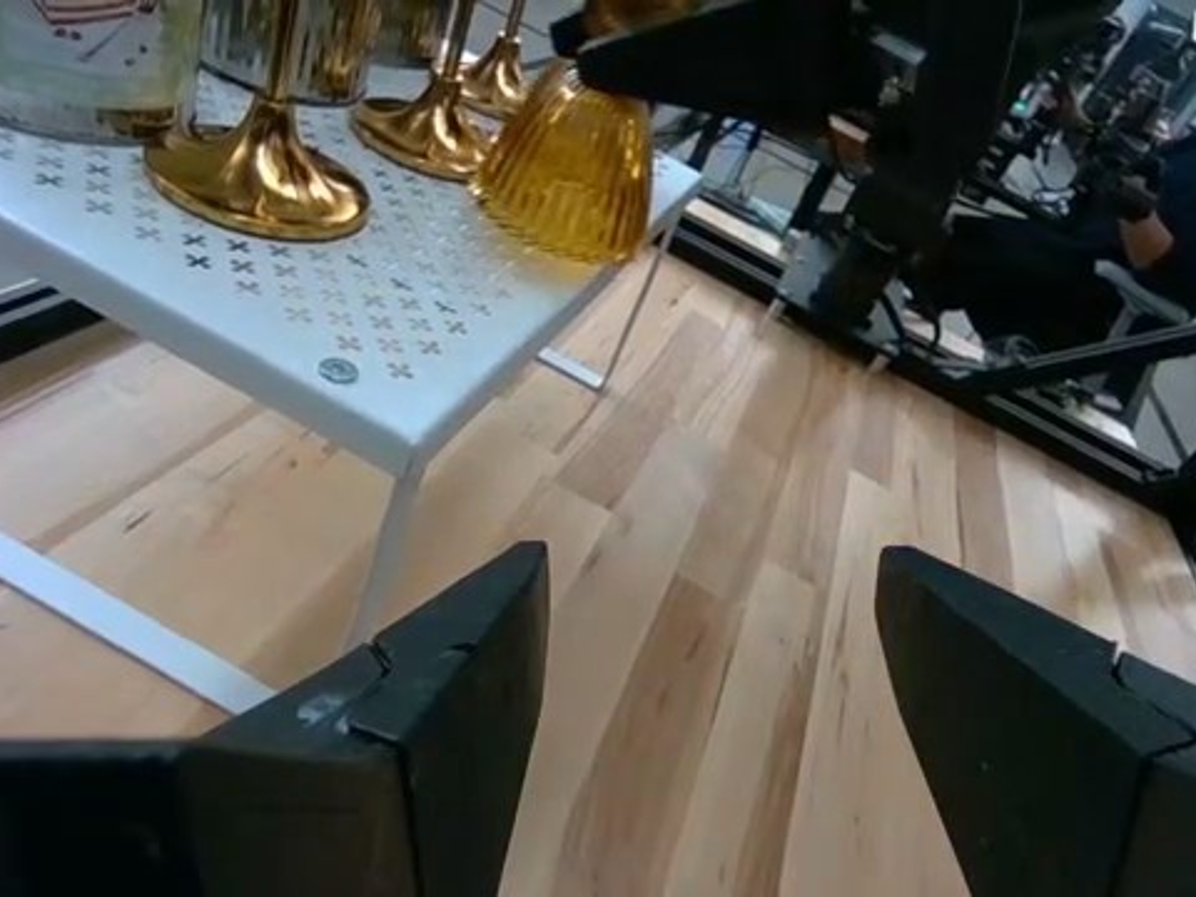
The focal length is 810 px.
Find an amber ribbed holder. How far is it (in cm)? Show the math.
Position in the image: (564, 178)
Edges: (504, 128), (646, 206)
Apparent size = √((646 − 504)² + (206 − 128)²) = 162 px
Physical size ≈ 5.7 cm
Depth = focal length × physical size ÷ apparent size = 810 × 5.7 ÷ 162 = 28.5 cm
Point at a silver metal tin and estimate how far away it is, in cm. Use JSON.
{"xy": [75, 71], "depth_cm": 23.1}
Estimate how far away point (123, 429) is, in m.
0.37
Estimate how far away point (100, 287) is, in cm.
20.6
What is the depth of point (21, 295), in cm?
38.1
